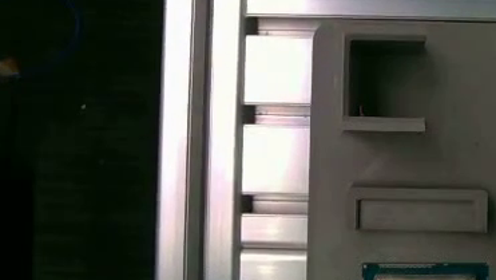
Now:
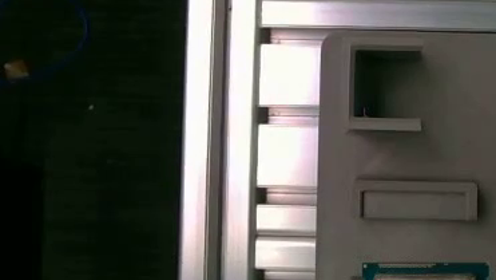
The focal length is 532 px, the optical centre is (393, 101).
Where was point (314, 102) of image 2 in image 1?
[306, 100]
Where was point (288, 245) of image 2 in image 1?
[276, 259]
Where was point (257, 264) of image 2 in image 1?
[242, 279]
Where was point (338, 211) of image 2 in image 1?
[332, 221]
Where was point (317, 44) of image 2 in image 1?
[309, 36]
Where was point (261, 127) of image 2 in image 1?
[246, 128]
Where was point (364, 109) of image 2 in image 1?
[360, 107]
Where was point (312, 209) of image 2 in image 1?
[303, 219]
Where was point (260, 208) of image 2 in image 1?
[245, 217]
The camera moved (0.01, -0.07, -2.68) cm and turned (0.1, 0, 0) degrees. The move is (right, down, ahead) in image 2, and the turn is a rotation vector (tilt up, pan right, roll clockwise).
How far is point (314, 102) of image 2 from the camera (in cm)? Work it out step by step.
Match in image 1: (306, 100)
Lens distortion: small
With the camera's turn undone = (306, 100) rotated by (-0.1, 0, 0) degrees = (306, 101)
Shift in x = 306 - 314 = -8 px, too small to triangulate
Depth by eye: about 26.6 cm
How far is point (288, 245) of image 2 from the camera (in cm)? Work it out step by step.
Match in image 1: (276, 259)
Lens distortion: small
With the camera's turn undone = (276, 259) rotated by (-0.1, 0, 0) degrees = (276, 260)
Shift in y = 260 - 245 = 15 px
Pixels from centre = 260 - 101 = 159 px
Depth = (focal length * move down - pixels from centre * move ahead) / shift = (532 * (-0.07) - 159 * (-2.68)) / 15 = (-37.24 - (-426.12)) / 15 = 388.88 / 15 = 25.9 cm
